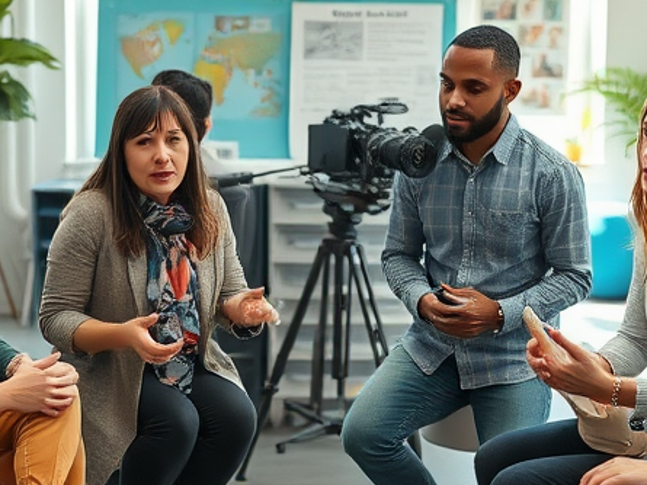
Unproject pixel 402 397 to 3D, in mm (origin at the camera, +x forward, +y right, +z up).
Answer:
(3235, 188, -372)

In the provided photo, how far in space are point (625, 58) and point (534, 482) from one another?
5.12m

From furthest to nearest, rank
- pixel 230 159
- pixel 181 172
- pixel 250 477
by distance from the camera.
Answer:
pixel 230 159
pixel 250 477
pixel 181 172

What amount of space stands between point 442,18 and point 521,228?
152 inches

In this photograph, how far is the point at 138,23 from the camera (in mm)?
7032

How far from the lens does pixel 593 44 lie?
751 cm

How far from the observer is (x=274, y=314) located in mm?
3261

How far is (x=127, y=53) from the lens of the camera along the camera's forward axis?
703 centimetres

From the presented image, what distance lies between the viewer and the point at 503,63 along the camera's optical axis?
3.33 metres

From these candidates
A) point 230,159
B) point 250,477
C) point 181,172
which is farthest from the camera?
point 230,159

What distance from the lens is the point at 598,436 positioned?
8.58 feet

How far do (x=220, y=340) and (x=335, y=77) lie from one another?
2.37 meters

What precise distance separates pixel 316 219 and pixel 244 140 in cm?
164

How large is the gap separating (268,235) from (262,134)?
1669 millimetres

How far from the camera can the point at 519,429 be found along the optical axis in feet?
9.86

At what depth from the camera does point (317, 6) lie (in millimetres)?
7031

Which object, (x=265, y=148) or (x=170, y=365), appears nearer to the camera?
(x=170, y=365)

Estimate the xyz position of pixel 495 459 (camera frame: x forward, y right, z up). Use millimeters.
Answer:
(2835, 361, -457)

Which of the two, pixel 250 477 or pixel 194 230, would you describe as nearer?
pixel 194 230

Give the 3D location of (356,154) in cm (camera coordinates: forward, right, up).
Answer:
(425, 11, 28)

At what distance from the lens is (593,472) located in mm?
2375

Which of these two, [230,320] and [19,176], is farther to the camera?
[19,176]

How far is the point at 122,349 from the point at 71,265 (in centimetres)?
25
